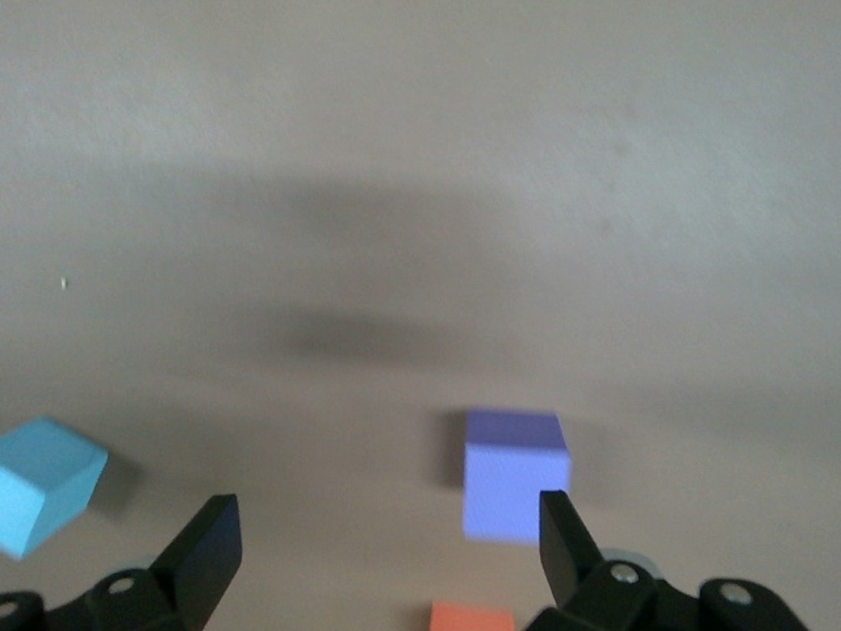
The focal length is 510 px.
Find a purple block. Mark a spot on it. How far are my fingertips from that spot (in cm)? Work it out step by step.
Where the fingertips would meet: at (390, 502), depth ~ 16.4 cm
Purple block: at (514, 476), depth ~ 30.0 cm
Ahead = object depth - fingertip depth = 30.0 - 16.4 = 13.6 cm
Right of the fingertips ~ 6.4 cm
Down from the fingertips ~ 3.4 cm
Total distance = sqrt(ahead**2 + right**2 + down**2) = sqrt(13.6**2 + 6.4**2 + 3.4**2) = 15.4 cm
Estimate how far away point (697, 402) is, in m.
0.34
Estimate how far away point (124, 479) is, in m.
0.41
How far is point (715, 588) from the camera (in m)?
0.10
